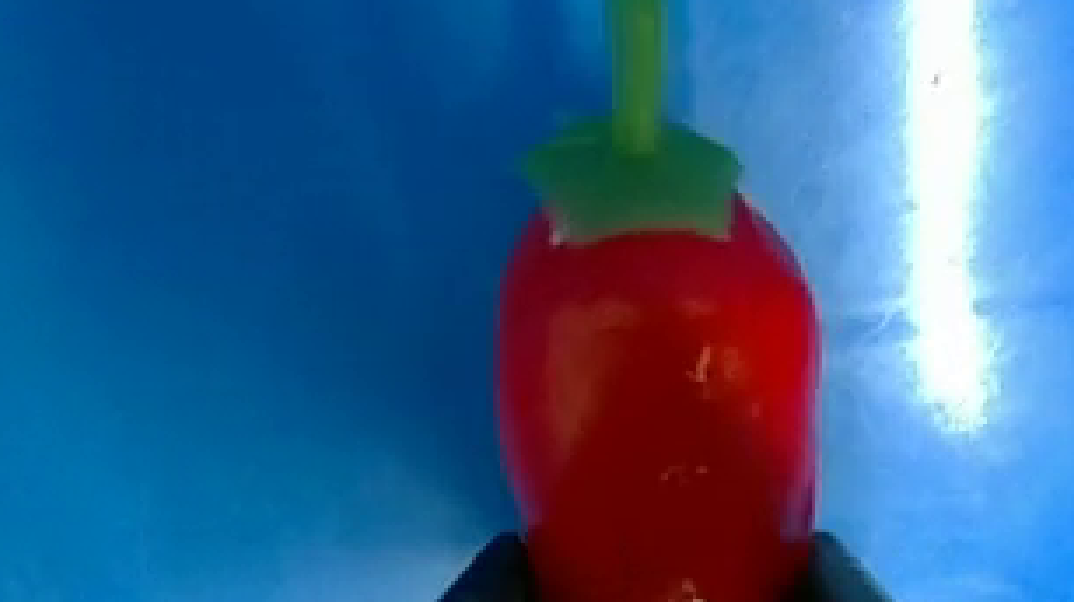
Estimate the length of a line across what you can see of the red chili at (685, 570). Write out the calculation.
True size ≈ 2.4 cm
Edges: (532, 568), (790, 573)
Size in the image = √((790 - 532)² + (573 - 568)²) = 258 px
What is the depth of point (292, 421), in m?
0.143
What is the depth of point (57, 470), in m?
0.141
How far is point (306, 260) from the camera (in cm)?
13.6
